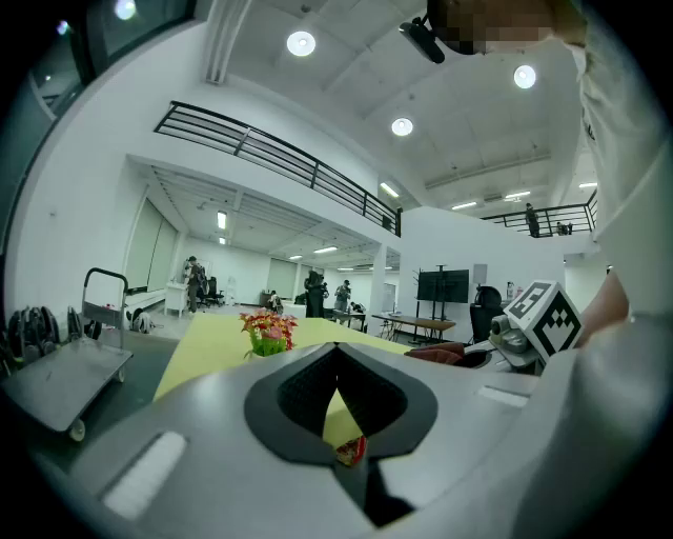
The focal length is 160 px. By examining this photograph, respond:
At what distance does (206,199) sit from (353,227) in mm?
3405

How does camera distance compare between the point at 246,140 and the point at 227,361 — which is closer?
the point at 227,361

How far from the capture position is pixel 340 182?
10.927 ft

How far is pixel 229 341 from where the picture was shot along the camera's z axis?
570 millimetres

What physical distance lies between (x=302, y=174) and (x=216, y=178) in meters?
1.623

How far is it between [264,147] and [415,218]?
428.7 centimetres

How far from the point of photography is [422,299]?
3.470 m

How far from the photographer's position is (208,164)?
1.707 meters

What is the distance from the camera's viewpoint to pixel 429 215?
407.2 centimetres

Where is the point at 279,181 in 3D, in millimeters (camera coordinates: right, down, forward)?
(-936, -1414, 2383)

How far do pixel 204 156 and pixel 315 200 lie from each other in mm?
1983

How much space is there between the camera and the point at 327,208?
2.988m

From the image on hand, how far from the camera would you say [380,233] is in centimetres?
399.0

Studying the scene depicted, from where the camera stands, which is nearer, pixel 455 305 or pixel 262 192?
pixel 262 192

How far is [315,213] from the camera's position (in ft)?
9.354

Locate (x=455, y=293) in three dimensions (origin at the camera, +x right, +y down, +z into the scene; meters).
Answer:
(2.555, 0.567, 2.888)

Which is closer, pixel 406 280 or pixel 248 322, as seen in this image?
pixel 248 322
